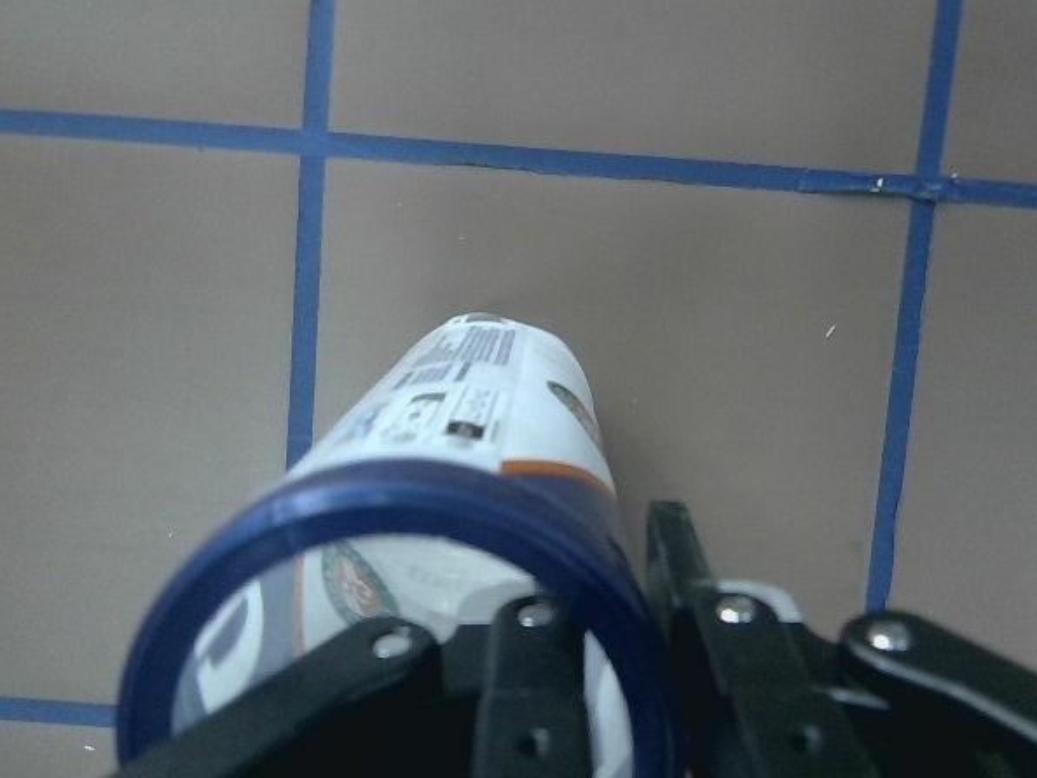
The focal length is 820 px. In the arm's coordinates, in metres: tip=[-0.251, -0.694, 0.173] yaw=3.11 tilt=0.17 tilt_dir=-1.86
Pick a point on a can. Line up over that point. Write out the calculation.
Can: at (460, 494)
Spot straight below the gripper: (616, 554)
Error right in the image ≈ -0.027 m
Error up in the image ≈ 0.020 m
Image right, in the arm's axes = (cos(yaw), sin(yaw)) = (cos(3.11), sin(3.11)) = (-1.000, 0.032)
Image up, in the arm's axes = (-sin(yaw), cos(yaw)) = (-0.032, -1.000)
Move = error right × image right + error up × image up = -0.027 × (-1.000, 0.032) + 0.020 × (-0.032, -1.000) = (0.026, -0.021) m
Target = tip + move = (-0.251, -0.694) + (0.026, -0.021) = (-0.225, -0.715) m
Distance to move = √(0.026² + (-0.021)²) = 0.033 m
Lined up already (within 0.02 m)? 0.033 ≥ 0.02, so no
